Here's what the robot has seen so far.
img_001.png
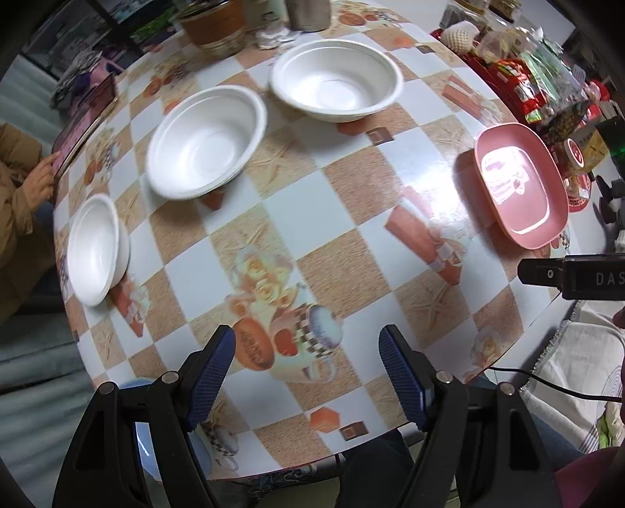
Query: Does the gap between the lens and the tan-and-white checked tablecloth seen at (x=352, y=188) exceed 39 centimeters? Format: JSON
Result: {"estimate": false}
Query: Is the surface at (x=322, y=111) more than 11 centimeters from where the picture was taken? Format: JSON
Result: {"estimate": true}
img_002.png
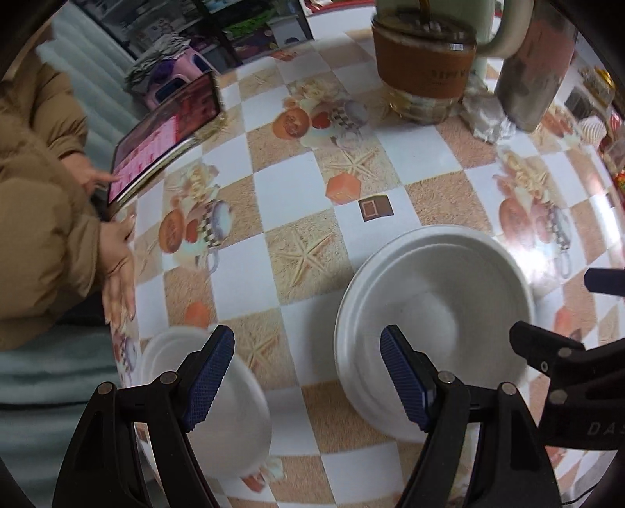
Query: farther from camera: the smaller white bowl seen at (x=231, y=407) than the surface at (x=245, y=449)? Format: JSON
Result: {"estimate": true}
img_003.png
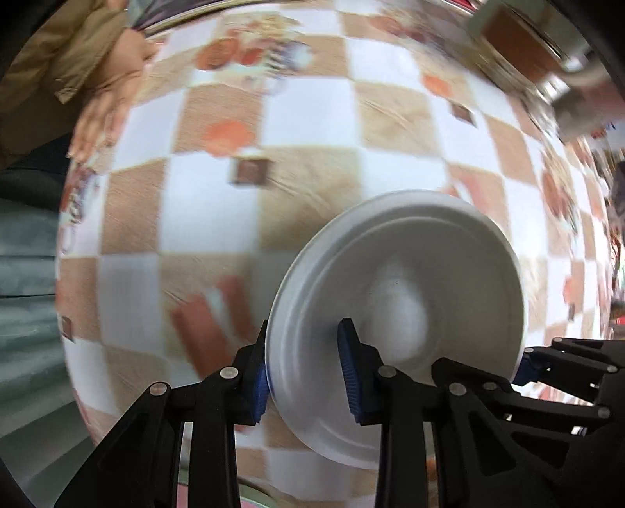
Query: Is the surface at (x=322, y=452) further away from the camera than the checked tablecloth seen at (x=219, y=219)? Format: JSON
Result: {"estimate": false}
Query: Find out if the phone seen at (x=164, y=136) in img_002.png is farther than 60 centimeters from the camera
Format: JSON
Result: {"estimate": false}
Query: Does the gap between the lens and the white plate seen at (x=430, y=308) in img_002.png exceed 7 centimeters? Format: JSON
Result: {"estimate": true}
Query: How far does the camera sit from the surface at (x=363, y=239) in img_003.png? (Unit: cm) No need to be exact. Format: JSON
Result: {"estimate_cm": 11}
